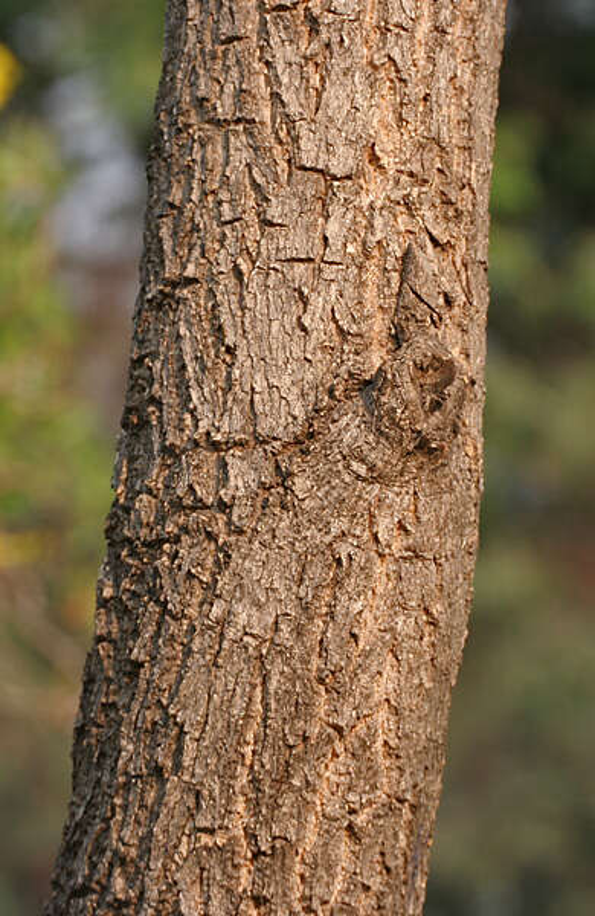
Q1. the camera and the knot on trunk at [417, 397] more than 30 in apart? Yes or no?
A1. yes

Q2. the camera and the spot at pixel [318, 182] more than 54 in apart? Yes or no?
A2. no

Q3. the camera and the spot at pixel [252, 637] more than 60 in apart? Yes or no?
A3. no

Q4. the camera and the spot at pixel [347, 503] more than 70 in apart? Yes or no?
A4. no

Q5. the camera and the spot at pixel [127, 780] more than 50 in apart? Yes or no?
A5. no

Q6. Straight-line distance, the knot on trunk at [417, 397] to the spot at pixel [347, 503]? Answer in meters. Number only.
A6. 0.076

